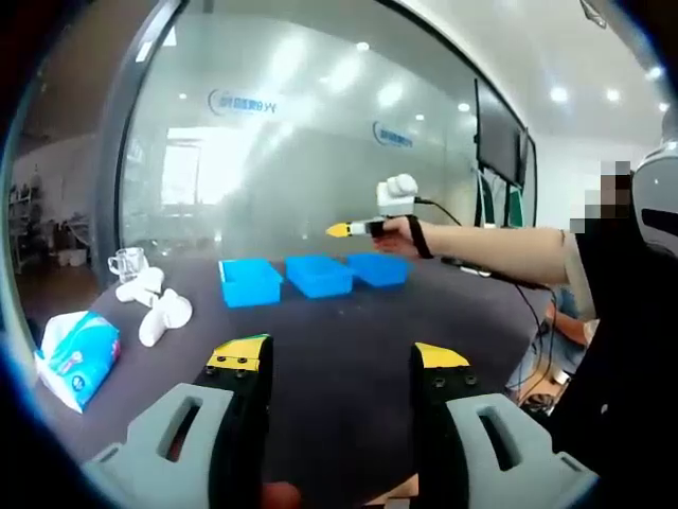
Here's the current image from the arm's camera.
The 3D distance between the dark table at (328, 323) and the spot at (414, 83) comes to 47.0 inches.
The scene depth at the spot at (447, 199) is 46.6 inches.
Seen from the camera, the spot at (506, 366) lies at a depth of 8.8 inches.
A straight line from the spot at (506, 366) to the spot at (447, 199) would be 43.9 inches long.
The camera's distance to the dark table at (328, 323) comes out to 14.1 inches.
